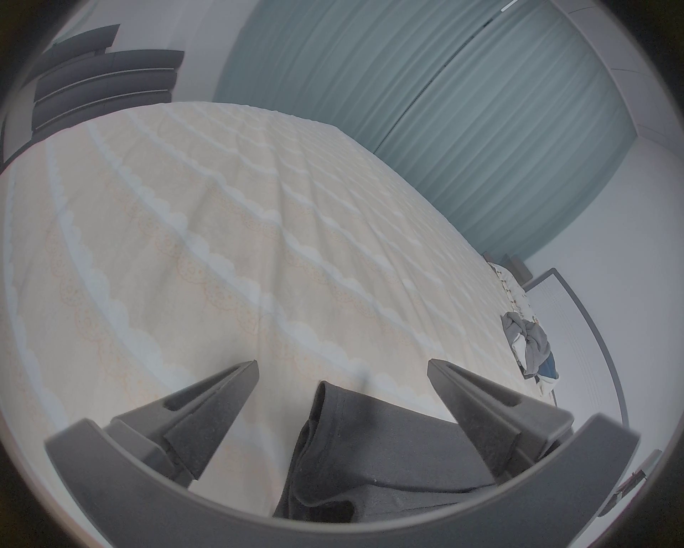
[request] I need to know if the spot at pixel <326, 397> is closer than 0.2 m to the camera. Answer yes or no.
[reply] yes
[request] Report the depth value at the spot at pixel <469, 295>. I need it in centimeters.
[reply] 42.0
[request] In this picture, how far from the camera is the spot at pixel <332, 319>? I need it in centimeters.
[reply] 15.6
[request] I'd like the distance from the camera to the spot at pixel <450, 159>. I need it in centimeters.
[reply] 109.8
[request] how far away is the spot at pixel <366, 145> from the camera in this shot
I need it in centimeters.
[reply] 120.5
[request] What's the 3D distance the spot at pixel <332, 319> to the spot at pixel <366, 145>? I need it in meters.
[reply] 1.461
